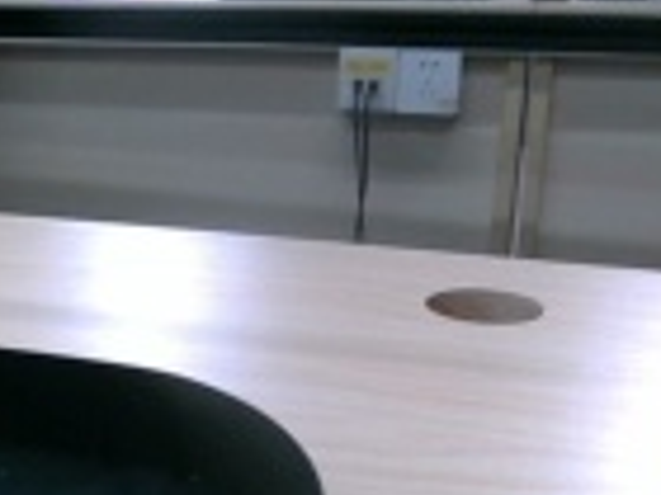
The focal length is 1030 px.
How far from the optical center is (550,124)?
1.417 metres

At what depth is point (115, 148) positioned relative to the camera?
1601 millimetres

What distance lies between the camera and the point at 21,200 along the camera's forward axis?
1.672 meters

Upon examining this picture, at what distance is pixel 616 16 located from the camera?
130.0 centimetres

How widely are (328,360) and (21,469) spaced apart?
137mm

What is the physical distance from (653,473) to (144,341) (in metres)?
0.192

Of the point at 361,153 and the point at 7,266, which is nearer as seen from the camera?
the point at 7,266

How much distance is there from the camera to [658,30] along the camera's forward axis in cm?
128.0

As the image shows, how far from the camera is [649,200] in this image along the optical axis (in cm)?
138.6

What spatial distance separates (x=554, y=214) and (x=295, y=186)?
36.8cm

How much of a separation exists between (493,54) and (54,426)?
1.185 metres

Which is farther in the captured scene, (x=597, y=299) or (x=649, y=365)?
(x=597, y=299)

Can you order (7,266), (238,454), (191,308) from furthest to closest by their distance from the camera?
(7,266) → (191,308) → (238,454)

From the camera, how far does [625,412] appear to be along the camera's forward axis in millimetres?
347

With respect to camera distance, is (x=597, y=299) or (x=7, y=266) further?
(x=7, y=266)

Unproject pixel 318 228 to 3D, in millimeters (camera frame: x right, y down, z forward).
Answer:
(-22, -25, 1544)

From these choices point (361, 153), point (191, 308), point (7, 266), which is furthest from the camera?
point (361, 153)

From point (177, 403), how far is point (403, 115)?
1.227 meters

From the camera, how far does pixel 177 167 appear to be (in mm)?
1581

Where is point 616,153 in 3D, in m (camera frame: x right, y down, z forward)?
(0.360, -0.116, 1.389)

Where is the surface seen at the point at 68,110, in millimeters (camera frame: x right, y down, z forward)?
(-413, -213, 1605)

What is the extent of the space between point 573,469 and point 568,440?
0.067ft

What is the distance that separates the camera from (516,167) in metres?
1.445
